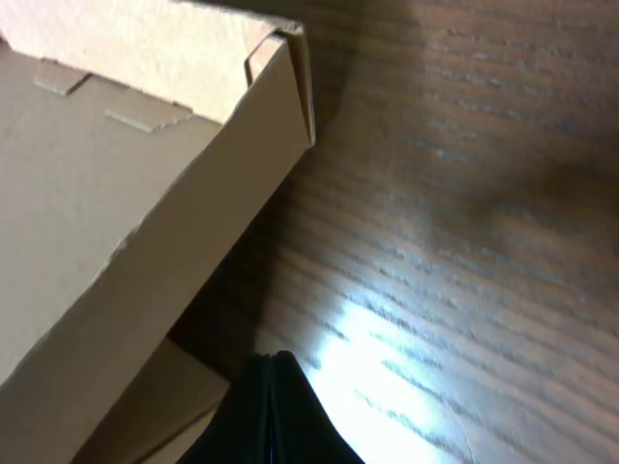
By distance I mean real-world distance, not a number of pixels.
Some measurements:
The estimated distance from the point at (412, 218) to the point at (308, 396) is 3 inches.
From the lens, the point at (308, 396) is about 3 inches away.
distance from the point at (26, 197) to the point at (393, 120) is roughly 5 inches
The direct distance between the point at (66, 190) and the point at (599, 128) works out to 6 inches.
